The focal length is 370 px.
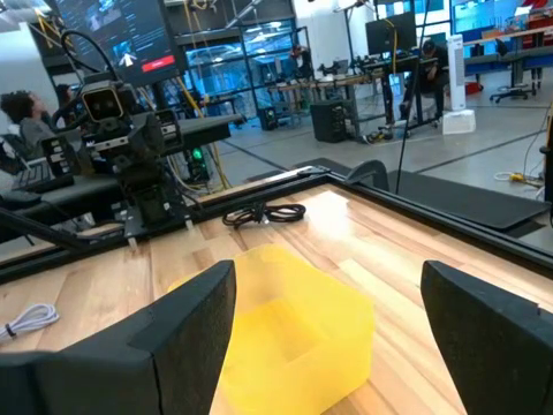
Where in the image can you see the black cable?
(265,213)

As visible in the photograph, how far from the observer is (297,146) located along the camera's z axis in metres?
5.146

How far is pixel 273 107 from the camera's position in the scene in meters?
5.627

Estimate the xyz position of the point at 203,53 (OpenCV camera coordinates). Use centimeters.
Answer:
(-100.2, -212.5, 518.0)

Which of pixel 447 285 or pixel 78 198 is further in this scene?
pixel 78 198

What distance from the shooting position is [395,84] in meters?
4.595

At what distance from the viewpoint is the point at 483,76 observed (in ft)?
18.641

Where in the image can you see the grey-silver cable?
[8,326]

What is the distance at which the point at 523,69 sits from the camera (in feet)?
16.881

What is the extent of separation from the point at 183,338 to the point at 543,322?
6.6 cm

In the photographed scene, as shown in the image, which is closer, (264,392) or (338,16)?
(264,392)

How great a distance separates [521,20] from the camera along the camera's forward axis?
4783mm

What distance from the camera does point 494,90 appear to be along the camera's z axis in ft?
17.956

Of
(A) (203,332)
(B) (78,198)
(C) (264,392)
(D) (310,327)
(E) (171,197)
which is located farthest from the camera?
(B) (78,198)

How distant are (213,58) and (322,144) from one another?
1.932 meters

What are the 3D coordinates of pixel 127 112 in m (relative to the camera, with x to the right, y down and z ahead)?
(-0.222, -0.143, 0.568)

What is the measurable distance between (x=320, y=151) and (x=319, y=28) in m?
1.872

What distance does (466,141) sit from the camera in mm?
3911

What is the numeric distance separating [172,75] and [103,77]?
52.4 centimetres
